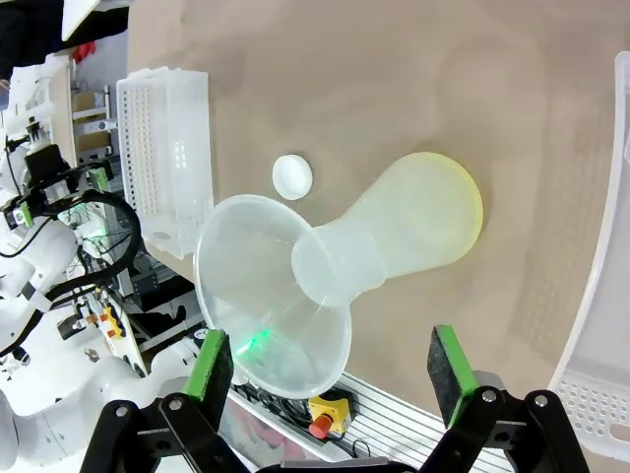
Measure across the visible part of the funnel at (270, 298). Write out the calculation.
Actual size: about 9.9 cm
Edges: (224, 201), (316, 394)
Size in the image = sqrt((316 - 224)^2 + (394 - 201)^2) = 214 px
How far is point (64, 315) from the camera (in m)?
3.26
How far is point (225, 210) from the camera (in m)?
0.16
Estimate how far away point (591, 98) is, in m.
0.20
